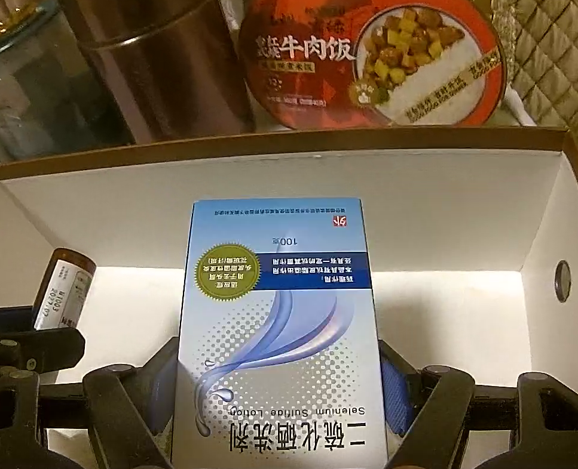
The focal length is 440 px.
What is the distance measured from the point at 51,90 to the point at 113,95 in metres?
0.06

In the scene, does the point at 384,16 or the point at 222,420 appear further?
the point at 384,16

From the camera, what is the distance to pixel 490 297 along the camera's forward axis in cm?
25.3

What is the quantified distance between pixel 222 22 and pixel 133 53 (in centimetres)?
7.0

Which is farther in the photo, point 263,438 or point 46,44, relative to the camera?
point 46,44

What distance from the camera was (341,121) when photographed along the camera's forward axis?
0.35m

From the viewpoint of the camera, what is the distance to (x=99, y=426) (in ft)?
0.23

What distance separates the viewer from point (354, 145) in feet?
0.65

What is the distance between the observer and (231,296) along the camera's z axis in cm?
12.9

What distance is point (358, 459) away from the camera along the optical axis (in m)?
0.10

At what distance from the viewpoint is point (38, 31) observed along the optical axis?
28.7cm

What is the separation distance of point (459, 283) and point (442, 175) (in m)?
0.09

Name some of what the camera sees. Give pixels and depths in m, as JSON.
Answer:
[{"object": "blue carton", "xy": [279, 336], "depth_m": 0.122}]

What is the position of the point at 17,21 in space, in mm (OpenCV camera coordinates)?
(-224, -179, 289)

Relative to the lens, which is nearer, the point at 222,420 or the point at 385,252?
the point at 222,420

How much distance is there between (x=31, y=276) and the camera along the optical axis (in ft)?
0.95

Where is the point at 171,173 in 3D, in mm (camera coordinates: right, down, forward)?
(-61, -32, 227)

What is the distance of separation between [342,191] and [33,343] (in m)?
0.16
